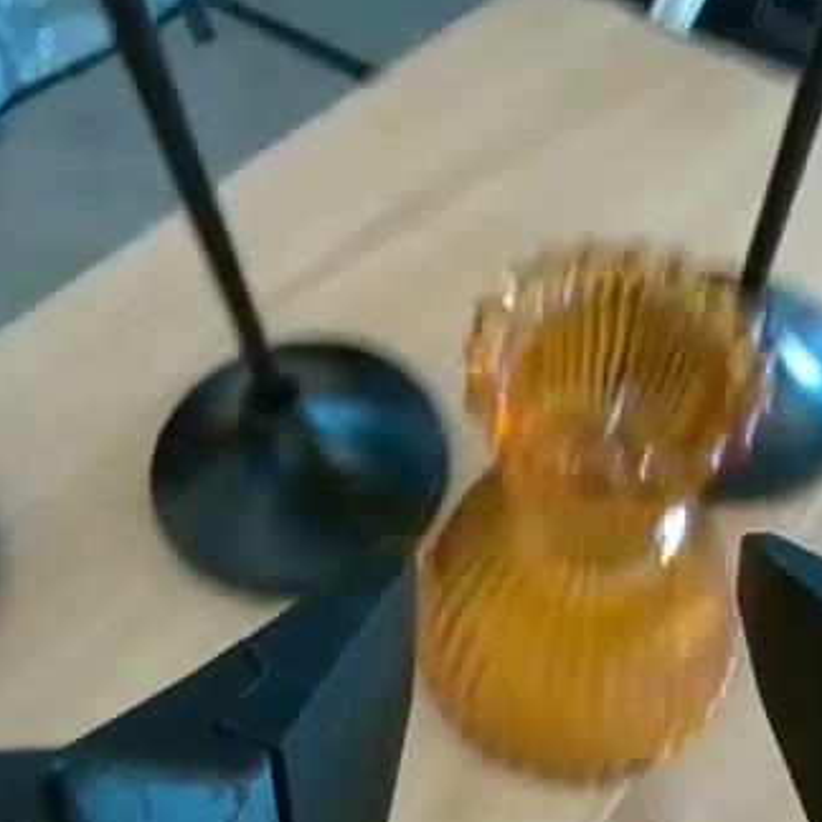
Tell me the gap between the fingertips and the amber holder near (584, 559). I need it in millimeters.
22

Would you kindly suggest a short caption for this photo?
Gripper reaching around ribbed glassware on a table

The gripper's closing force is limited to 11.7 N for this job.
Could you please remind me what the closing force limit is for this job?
The closing force limit for this job is 11.7 N.

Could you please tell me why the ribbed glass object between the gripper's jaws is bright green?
The ribbed glass object is actually amber-orange, not green.

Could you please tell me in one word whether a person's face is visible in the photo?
No

